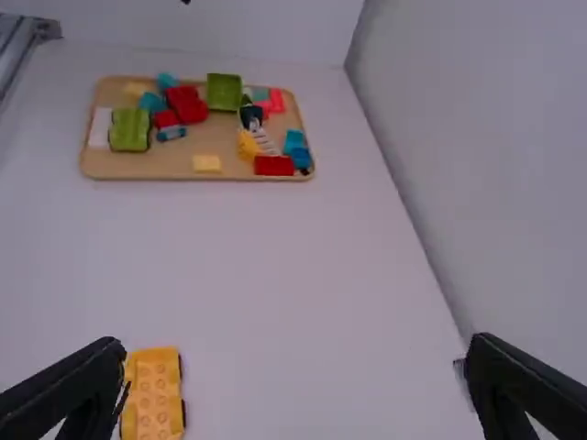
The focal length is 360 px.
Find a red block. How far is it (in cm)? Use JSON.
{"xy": [268, 165], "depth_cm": 60.6}
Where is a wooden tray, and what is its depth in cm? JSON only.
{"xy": [166, 160], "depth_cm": 58.9}
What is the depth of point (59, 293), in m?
0.429
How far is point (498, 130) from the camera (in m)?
0.474
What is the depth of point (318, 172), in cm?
65.0
